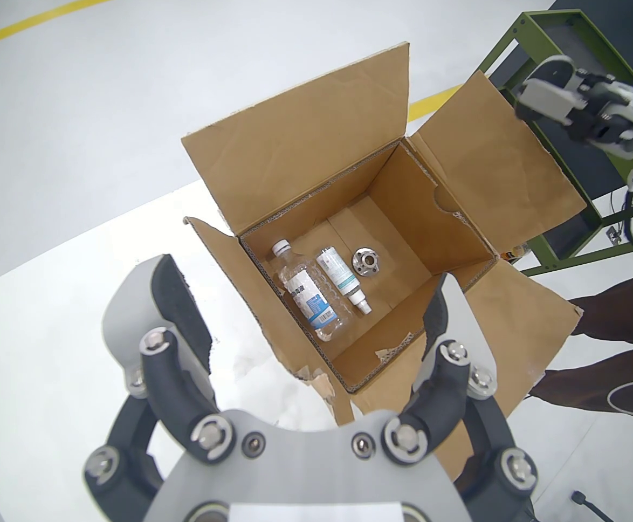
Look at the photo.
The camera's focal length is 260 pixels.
What's the distance to the bottle at <307, 299> from the camera position, in inches? Answer: 16.0 inches.
distance camera the spot at pixel <265, 121>
Use inches. Answer: 10.2 inches.
How far back from the lens is the spot at pixel <205, 61>, in inches? Answer: 50.1 inches.
Quick check: how far is the bottle at <307, 299> from the spot at pixel <97, 216>, in inches? Answer: 41.9 inches.
Give me the depth of the spot at pixel <184, 438>. Use inches. Answer: 2.3 inches.
Looking at this photo, is the spot at pixel <353, 9> or the spot at pixel <97, 216> farther from where the picture was taken? Answer: The spot at pixel <353, 9>.
